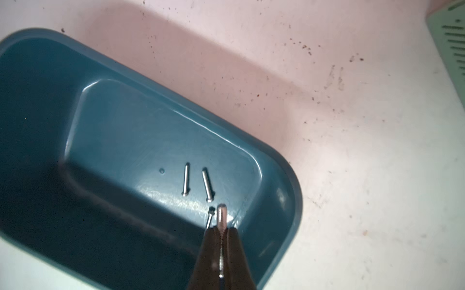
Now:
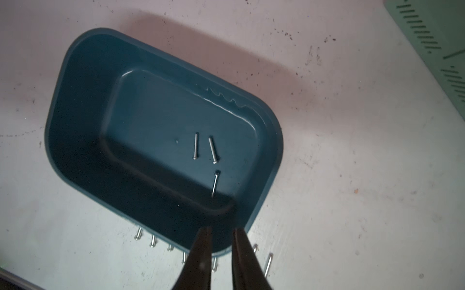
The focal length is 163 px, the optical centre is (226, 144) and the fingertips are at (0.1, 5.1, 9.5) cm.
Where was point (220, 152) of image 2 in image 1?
[216, 186]
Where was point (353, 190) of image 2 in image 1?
[362, 232]
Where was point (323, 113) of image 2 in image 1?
[339, 147]
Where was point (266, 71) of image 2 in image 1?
[276, 92]
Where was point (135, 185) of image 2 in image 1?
[109, 227]
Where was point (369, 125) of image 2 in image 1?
[389, 163]
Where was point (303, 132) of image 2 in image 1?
[314, 167]
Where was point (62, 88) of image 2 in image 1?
out of view
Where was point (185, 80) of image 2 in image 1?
[172, 101]
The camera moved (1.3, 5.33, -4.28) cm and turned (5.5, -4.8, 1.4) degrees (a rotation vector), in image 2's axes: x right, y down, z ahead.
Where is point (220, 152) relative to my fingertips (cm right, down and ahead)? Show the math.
Match in image 1: (216, 186)
Lens distortion: small
With the camera's turn undone = (216, 186) rotated by (-5.5, 4.8, -1.4) degrees = (231, 203)
Shift in y = 203 - 152 = 51 px
Pixels from centre = 203 - 144 = 59 px
Depth = (focal length × move down - pixels from centre × move ahead) / shift = (163 × 5.33 - 59 × (-4.28)) / 51 = (868.79 - (-252.52)) / 51 = 1121.31 / 51 = 22.0 cm
Right of the camera ≈ -0.8 cm
Down from the camera ≈ 0.9 cm
Offset = (right, down, depth) - fingertips = (-0.8, 0.9, 22.0) - (0.1, 5.1, 9.5) = (-0.9, -4.2, 12.5) cm
Between the fingers? no
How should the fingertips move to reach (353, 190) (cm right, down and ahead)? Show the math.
Match in image 1: (362, 232)
Lens distortion: small
With the camera's turn undone = (362, 232) rotated by (-5.5, 4.8, -1.4) degrees = (399, 258)
Shift in y = 258 - 190 = 68 px
Pixels from centre = 258 - 144 = 114 px
Depth = (focal length × move down - pixels from centre × move ahead) / shift = (163 × 5.33 - 114 × (-4.28)) / 68 = (868.79 - (-487.92)) / 68 = 1356.71 / 68 = 20.0 cm
Right of the camera ≈ 15.6 cm
Down from the camera ≈ 5.3 cm
Offset = (right, down, depth) - fingertips = (15.6, 5.3, 20.0) - (0.1, 5.1, 9.5) = (15.5, 0.2, 10.5) cm
Between the fingers? no
